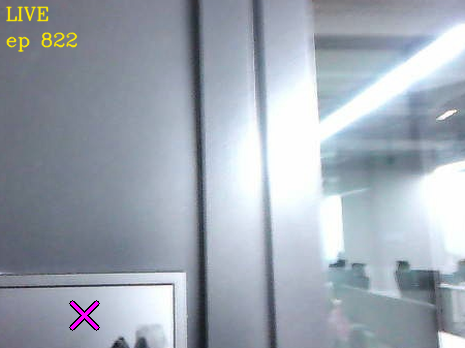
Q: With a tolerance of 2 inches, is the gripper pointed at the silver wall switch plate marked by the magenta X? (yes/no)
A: No
